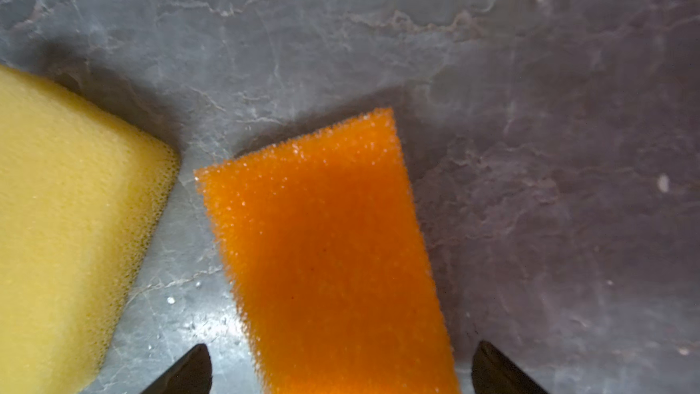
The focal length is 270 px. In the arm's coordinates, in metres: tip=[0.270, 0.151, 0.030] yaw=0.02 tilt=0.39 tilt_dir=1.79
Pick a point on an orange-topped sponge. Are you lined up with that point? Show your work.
Orange-topped sponge: pixel (328, 272)
Going straight down, the gripper lands at: (340, 353)
Error right in the image: about -0.004 m
Error up in the image: about 0.029 m
Image right, in the arm's axes = (cos(yaw), sin(yaw)) = (cos(0.02), sin(0.02)) = (1.000, 0.020)
Image up, in the arm's axes = (-sin(yaw), cos(yaw)) = (-0.020, 1.000)
Move = error right * image right + error up * image up = -0.004 * (1.000, 0.020) + 0.029 * (-0.020, 1.000) = (-0.005, 0.029) m
Goal = tip + move = (0.270, 0.151) + (-0.005, 0.029) = (0.265, 0.180) m
Distance to move = sqrt((-0.005)^2 + 0.029^2) = 0.029 m
Lined up (within 0.02 m)? 0.029 >= 0.02, so no
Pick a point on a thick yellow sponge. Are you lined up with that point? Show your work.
Thick yellow sponge: pixel (49, 232)
Going straight down, the gripper lands at: (340, 353)
Error right in the image: about -0.097 m
Error up in the image: about 0.043 m
Image right, in the arm's axes = (cos(yaw), sin(yaw)) = (cos(0.02), sin(0.02)) = (1.000, 0.020)
Image up, in the arm's axes = (-sin(yaw), cos(yaw)) = (-0.020, 1.000)
Move = error right * image right + error up * image up = -0.097 * (1.000, 0.020) + 0.043 * (-0.020, 1.000) = (-0.098, 0.041) m
Goal = tip + move = (0.270, 0.151) + (-0.098, 0.041) = (0.172, 0.192) m
Distance to move = sqrt((-0.098)^2 + 0.041^2) = 0.106 m
Lined up (within 0.02 m)? 0.106 >= 0.02, so no
